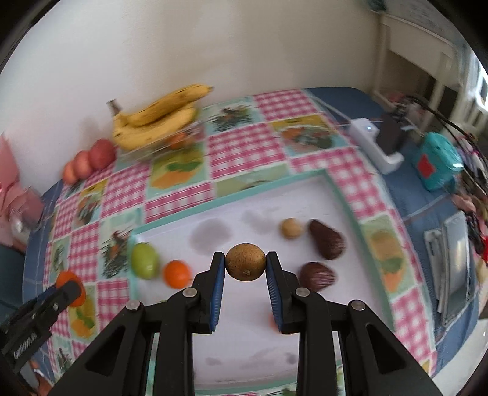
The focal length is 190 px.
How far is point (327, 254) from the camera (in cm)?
18.5
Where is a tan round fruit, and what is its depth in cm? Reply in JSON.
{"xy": [244, 260], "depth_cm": 11.2}
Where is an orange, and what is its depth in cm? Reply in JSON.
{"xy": [177, 274], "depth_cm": 19.8}
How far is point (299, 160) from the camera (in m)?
0.273
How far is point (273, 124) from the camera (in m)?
0.338
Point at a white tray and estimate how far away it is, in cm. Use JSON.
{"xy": [246, 354], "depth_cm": 16.7}
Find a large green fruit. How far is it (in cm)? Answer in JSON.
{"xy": [145, 260], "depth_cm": 20.7}
